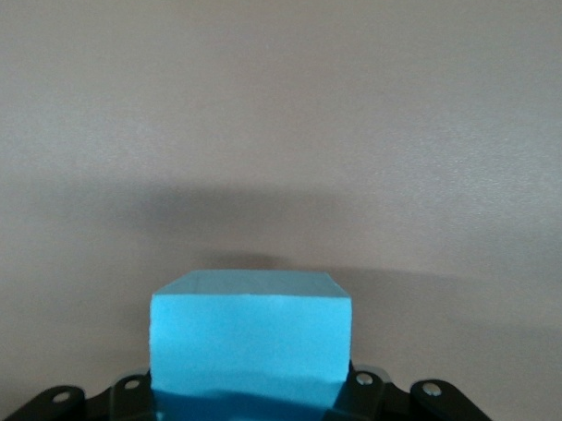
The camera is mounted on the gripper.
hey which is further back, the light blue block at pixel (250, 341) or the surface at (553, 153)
the surface at (553, 153)

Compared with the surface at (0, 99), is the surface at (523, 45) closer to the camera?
yes

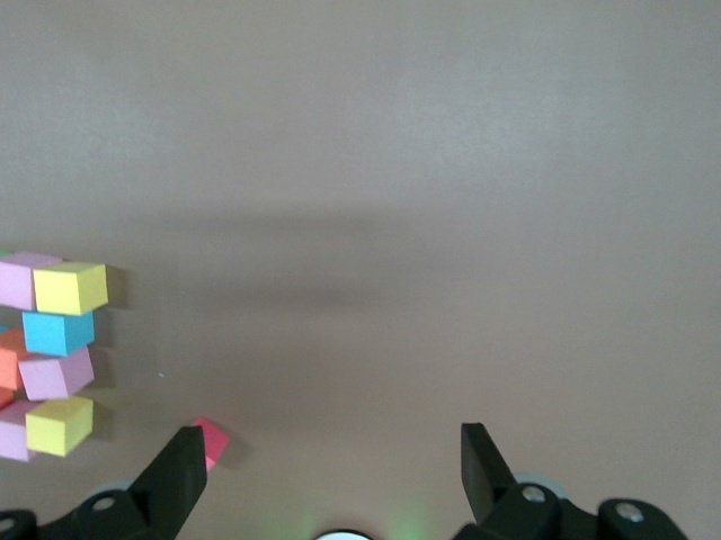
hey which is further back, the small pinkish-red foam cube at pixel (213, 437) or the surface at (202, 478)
the small pinkish-red foam cube at pixel (213, 437)

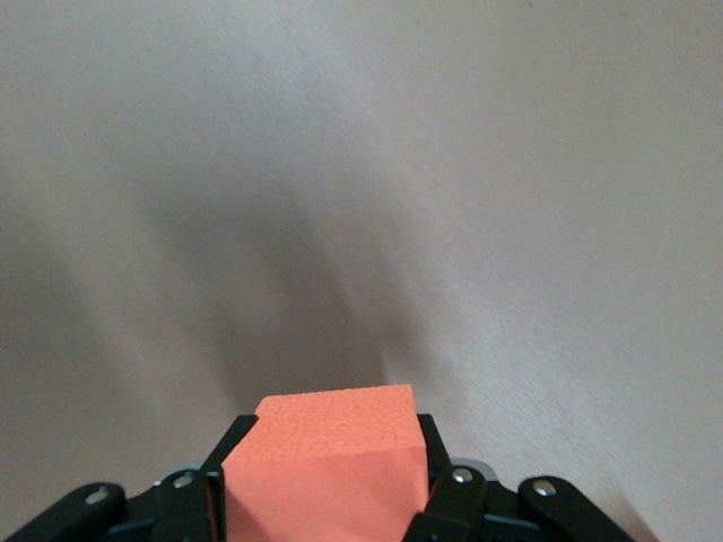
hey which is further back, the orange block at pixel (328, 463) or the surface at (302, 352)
the surface at (302, 352)

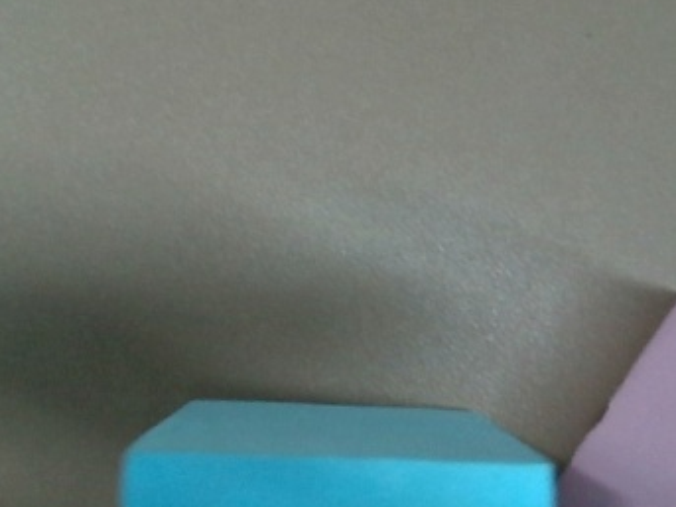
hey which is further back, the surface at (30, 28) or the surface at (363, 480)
the surface at (30, 28)

